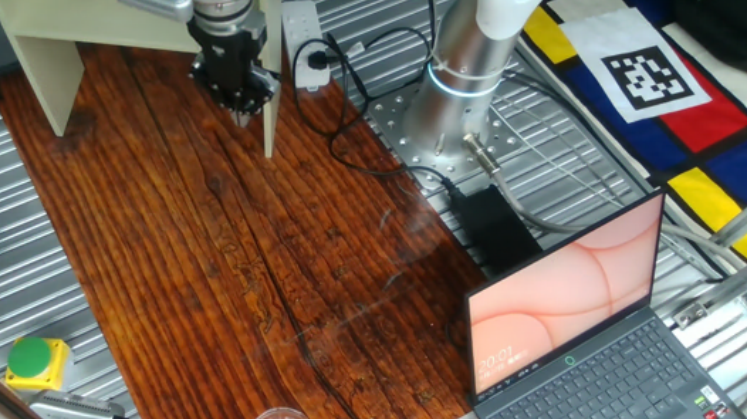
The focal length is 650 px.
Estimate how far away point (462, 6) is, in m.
0.956
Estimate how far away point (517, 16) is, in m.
0.938
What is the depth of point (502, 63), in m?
1.033
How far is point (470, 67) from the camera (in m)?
1.024
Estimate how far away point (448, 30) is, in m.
1.006
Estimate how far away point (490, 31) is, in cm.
95.6
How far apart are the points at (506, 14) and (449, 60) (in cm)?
12.7
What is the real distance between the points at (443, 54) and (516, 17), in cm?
13.0
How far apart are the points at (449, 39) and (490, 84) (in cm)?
11.4
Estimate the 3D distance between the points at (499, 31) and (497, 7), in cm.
5.8
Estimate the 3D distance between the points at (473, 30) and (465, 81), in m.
0.104
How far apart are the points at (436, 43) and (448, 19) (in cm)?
5.4
